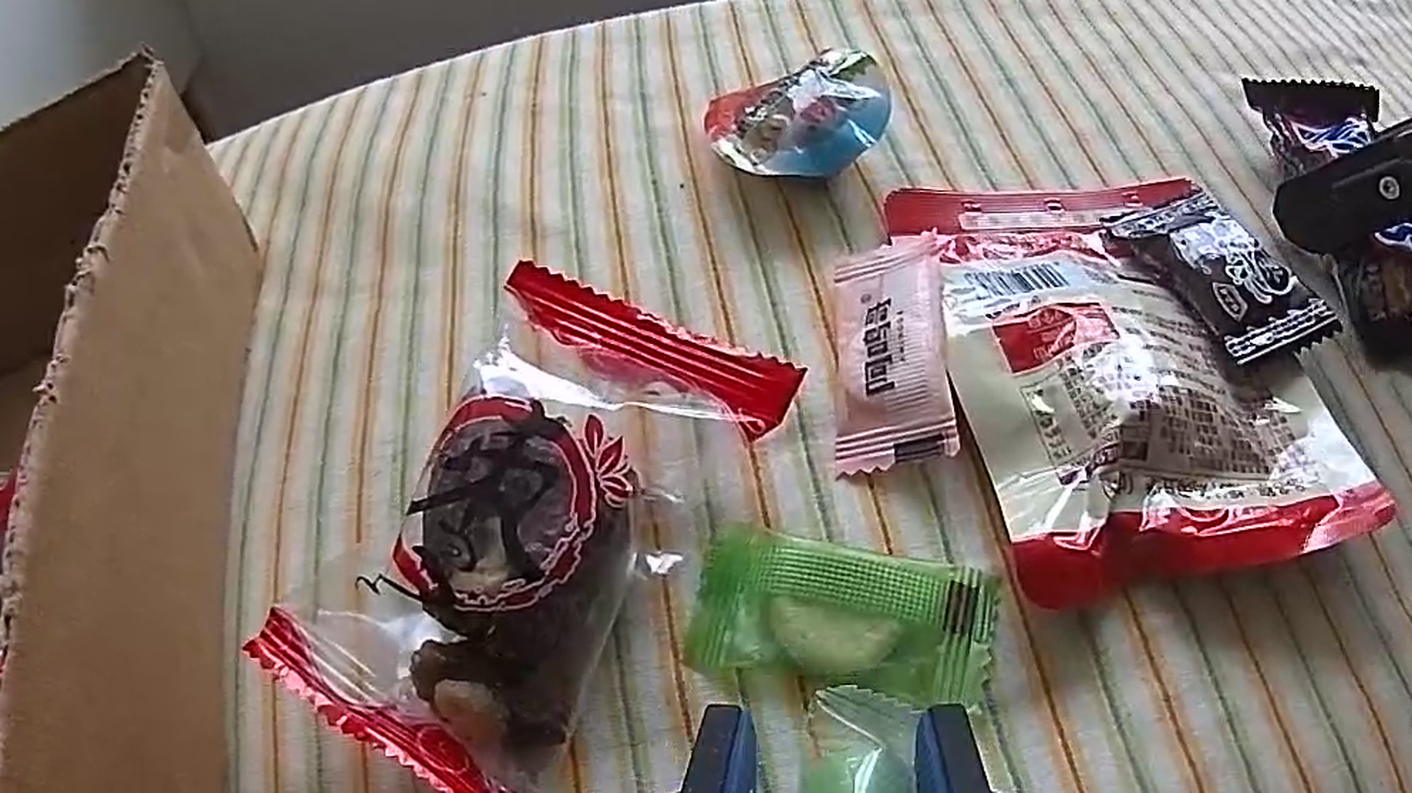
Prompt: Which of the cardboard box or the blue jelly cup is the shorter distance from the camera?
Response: The cardboard box

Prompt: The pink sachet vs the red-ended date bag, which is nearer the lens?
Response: The red-ended date bag

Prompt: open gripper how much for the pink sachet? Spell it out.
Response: Two centimetres

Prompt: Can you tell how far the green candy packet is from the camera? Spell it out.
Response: Thirteen centimetres

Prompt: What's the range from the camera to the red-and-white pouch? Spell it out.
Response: Fourteen centimetres

